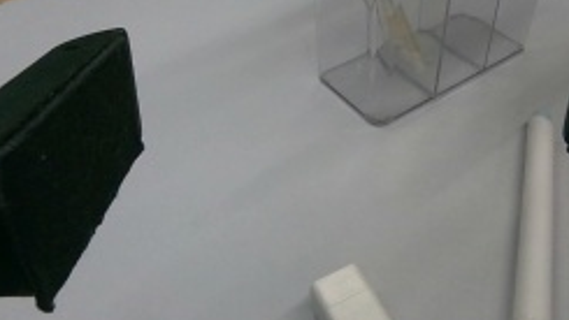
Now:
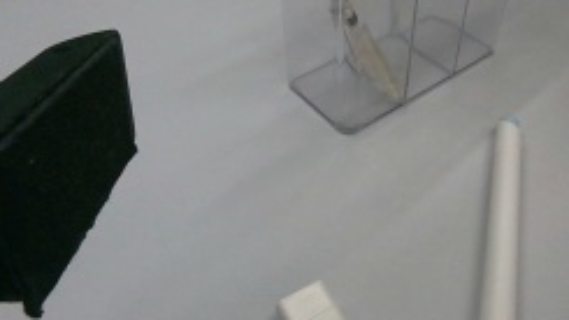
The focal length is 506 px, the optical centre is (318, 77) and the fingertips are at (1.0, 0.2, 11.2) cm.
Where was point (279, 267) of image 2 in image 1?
[310, 253]
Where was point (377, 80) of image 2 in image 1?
[409, 72]
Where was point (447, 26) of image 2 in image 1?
[477, 23]
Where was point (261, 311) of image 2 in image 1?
[293, 295]
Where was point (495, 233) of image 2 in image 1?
[529, 224]
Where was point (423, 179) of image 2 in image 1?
[455, 171]
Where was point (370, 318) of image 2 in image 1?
[403, 304]
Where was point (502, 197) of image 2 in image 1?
[536, 189]
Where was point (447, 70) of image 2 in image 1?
[477, 66]
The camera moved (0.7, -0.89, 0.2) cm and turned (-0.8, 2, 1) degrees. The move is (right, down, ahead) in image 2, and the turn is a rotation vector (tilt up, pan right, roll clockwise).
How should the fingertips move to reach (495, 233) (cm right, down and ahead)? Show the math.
Match in image 1: (529, 224)
Lens distortion: small
Corrected for the turn = (529, 224) rotated by (0.8, -2, -1) degrees = (510, 211)
Shift in y = 211 - 233 = -22 px
Pixels from centre = 211 - 77 = 134 px
Depth = (focal length · move down - pixels from centre · move ahead) / shift = (506 · (-0.89) - 134 · 0.2) / (-22) = (-450.34 - 26.8) / (-22) = -477.14 / (-22) = 21.7 cm
Right of the camera = (x - centre x) · depth / focal length = (495 - 318) · 21.7 / 506 = 7.6 cm
Down from the camera = (y - centre y) · depth / focal length = (233 - 77) · 21.7 / 506 = 6.7 cm
Offset = (right, down, depth) - fingertips = (7.6, 6.7, 21.7) - (1.0, 0.2, 11.2) = (6.6, 6.5, 10.5) cm
Between the fingers? no
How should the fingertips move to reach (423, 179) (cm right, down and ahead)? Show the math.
Match in image 1: (455, 171)
Lens distortion: small
Corrected for the turn = (455, 171) rotated by (0.8, -2, -1) degrees = (437, 161)
Shift in y = 161 - 179 = -18 px
Pixels from centre = 161 - 77 = 84 px
Depth = (focal length · move down - pixels from centre · move ahead) / shift = (506 · (-0.89) - 84 · 0.2) / (-18) = (-450.34 - 16.8) / (-18) = -467.14 / (-18) = 26.0 cm
Right of the camera = (x - centre x) · depth / focal length = (423 - 318) · 26.0 / 506 = 5.4 cm
Down from the camera = (y - centre y) · depth / focal length = (179 - 77) · 26.0 / 506 = 5.2 cm
Offset = (right, down, depth) - fingertips = (5.4, 5.2, 26.0) - (1.0, 0.2, 11.2) = (4.4, 5.0, 14.8) cm
Between the fingers? no
